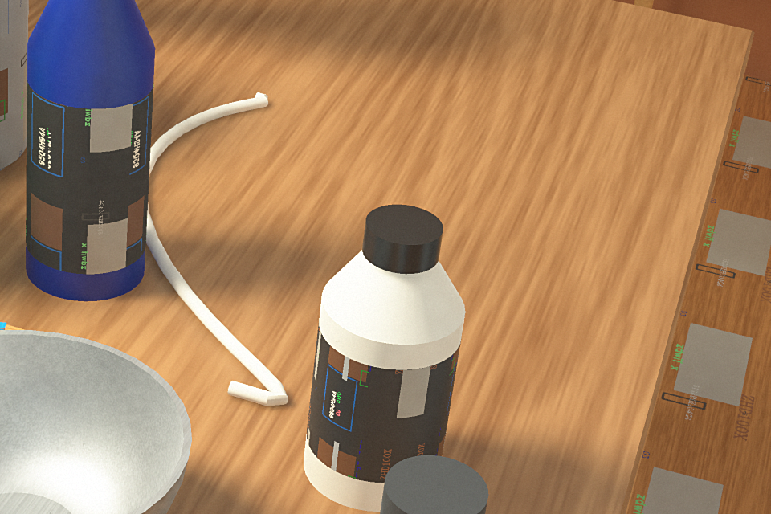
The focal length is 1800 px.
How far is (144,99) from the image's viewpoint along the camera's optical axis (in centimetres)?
79.3

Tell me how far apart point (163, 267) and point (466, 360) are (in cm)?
15.2

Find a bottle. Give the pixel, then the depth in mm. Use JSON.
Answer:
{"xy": [383, 358], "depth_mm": 687}

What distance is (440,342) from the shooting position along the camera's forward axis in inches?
27.19

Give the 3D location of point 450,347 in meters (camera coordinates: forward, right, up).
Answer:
(0.698, 0.025, -0.035)

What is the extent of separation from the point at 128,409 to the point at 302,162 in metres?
0.287

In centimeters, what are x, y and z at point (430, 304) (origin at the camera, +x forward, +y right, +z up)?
(68.8, 1.7, -1.8)

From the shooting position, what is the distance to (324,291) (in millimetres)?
706

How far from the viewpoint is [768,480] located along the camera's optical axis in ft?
6.552

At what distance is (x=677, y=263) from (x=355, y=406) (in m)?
0.277

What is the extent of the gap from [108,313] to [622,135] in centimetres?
35.1

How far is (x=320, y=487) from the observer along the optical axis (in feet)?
2.401

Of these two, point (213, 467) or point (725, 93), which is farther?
point (725, 93)

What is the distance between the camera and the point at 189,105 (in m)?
1.007

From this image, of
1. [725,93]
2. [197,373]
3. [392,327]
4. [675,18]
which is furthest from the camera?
[675,18]

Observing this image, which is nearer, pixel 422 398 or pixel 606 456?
pixel 422 398

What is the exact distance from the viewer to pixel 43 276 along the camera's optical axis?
2.721 feet

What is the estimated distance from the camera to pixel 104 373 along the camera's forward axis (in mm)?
711
